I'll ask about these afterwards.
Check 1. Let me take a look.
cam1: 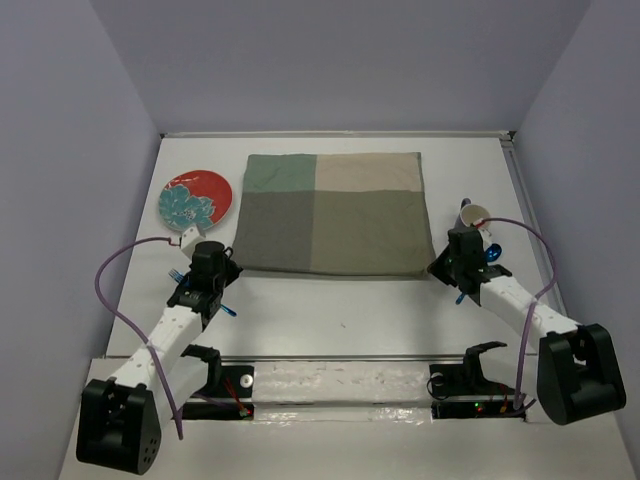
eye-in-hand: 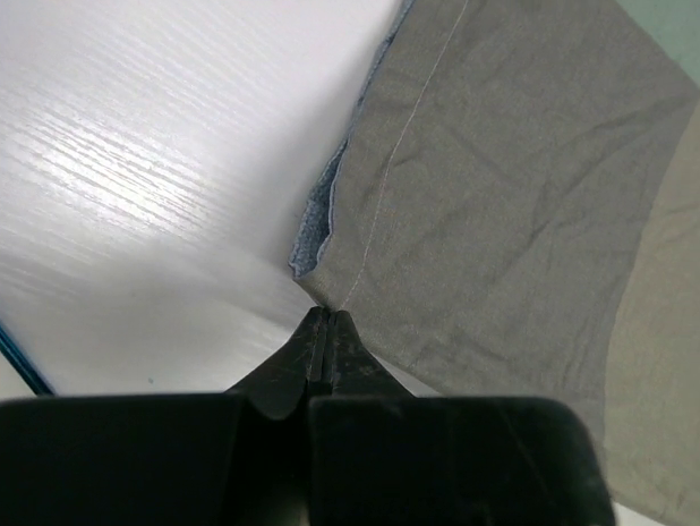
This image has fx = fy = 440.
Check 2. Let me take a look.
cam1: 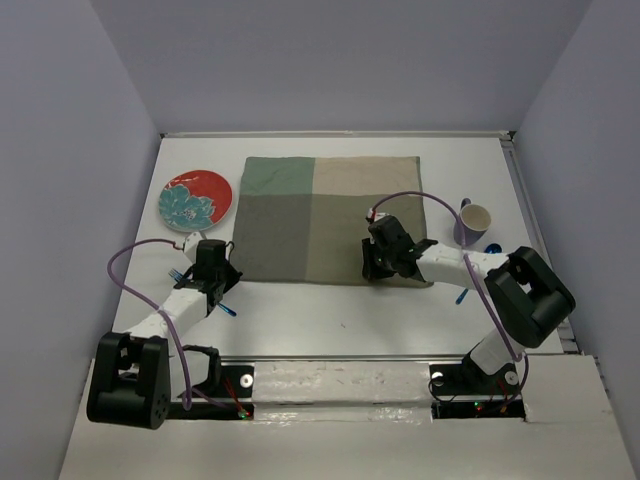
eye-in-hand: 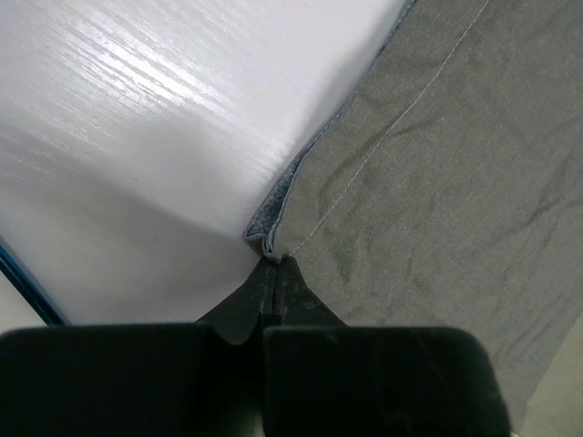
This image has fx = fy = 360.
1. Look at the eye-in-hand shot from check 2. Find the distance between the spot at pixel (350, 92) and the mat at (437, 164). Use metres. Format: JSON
{"result_m": 0.051}
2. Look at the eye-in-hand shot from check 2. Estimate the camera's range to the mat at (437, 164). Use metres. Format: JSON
{"result_m": 0.158}
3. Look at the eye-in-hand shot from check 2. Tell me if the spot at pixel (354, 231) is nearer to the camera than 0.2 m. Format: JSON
{"result": true}
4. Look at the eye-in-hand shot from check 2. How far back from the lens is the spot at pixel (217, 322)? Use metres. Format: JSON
{"result_m": 0.080}
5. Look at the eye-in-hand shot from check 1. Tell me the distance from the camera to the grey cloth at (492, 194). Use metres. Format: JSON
{"result_m": 0.235}
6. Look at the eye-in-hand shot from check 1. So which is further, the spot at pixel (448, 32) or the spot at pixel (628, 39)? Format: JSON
{"result": "spot at pixel (628, 39)"}
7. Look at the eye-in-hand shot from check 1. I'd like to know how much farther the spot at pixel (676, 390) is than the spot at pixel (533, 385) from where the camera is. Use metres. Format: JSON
{"result_m": 0.062}
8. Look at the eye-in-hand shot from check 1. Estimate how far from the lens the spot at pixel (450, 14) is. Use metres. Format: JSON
{"result_m": 0.225}
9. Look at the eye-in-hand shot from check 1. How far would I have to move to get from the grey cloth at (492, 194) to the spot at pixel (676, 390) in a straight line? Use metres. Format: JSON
{"result_m": 0.214}
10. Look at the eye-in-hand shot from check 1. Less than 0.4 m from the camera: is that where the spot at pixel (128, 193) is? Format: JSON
{"result": true}
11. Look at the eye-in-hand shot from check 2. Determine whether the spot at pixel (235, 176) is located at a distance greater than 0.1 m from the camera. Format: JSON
{"result": true}
